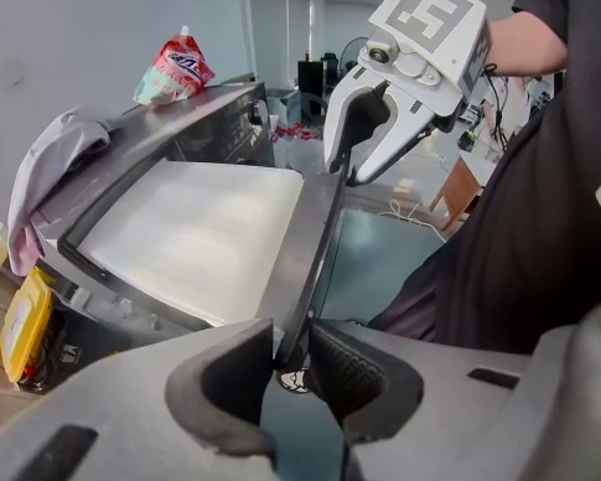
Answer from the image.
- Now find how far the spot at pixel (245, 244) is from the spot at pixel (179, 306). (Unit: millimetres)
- Roughly 71 mm.
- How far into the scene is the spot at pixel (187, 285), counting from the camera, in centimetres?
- Roughly 12.7 cm.
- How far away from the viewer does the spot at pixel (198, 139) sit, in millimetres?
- Roughly 253 mm.
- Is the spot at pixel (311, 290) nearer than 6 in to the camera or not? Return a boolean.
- True
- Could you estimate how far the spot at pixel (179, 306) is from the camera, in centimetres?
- Roughly 12.2 cm.
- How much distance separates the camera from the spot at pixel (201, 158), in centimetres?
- Roughly 27.0 cm.
